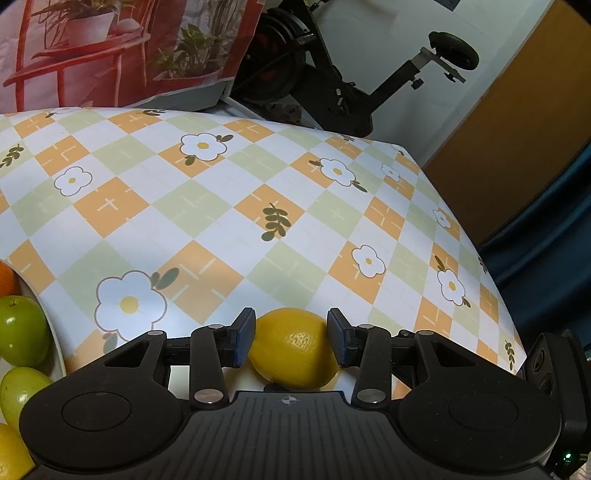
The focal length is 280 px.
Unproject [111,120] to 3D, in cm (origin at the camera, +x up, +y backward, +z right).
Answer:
(16.5, -26.9, -22.7)

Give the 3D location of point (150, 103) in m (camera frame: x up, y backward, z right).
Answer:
(0.519, -0.791, -0.494)

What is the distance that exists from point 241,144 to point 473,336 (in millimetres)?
388

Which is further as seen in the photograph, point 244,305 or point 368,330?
point 244,305

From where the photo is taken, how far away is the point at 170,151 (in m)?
0.275

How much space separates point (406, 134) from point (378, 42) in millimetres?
487

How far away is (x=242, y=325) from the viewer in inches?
4.72

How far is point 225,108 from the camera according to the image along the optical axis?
1.182 m

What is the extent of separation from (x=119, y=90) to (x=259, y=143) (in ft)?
2.190

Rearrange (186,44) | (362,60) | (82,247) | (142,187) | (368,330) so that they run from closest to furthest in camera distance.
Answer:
(368,330)
(82,247)
(142,187)
(186,44)
(362,60)

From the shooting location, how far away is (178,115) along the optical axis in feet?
1.049

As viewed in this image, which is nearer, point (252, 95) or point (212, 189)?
point (212, 189)

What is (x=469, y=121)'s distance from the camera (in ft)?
1.929

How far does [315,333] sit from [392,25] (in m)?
1.391

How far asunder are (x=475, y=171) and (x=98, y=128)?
2.856 feet

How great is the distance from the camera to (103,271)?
0.179 metres

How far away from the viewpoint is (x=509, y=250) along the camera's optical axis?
2.187 ft

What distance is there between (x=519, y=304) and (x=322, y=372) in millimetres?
735

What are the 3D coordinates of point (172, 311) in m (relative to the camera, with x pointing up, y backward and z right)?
(-0.045, -0.187, -0.086)

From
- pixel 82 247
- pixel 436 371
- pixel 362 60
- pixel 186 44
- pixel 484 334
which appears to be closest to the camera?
pixel 436 371

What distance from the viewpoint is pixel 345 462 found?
0.131ft

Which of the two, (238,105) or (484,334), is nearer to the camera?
(484,334)

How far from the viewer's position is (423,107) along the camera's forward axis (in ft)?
3.533
